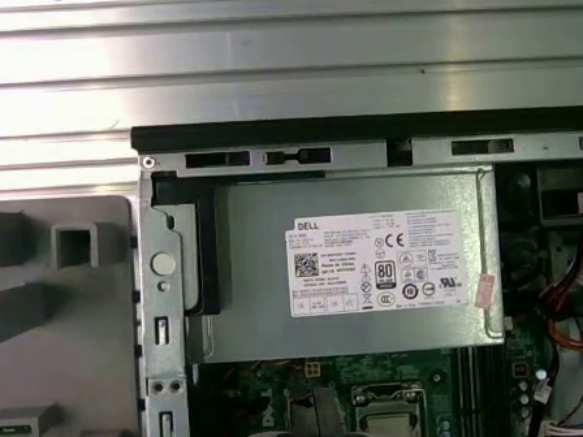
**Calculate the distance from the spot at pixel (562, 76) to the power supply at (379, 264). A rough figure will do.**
Estimated: 27 cm.

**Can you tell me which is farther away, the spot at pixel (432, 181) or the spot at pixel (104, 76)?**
Looks like the spot at pixel (104, 76).

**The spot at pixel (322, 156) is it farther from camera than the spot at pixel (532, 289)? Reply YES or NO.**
NO

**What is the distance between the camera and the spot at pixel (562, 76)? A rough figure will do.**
Estimated at 39 cm.

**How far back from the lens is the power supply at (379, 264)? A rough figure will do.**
The power supply at (379, 264) sits about 22 cm away.

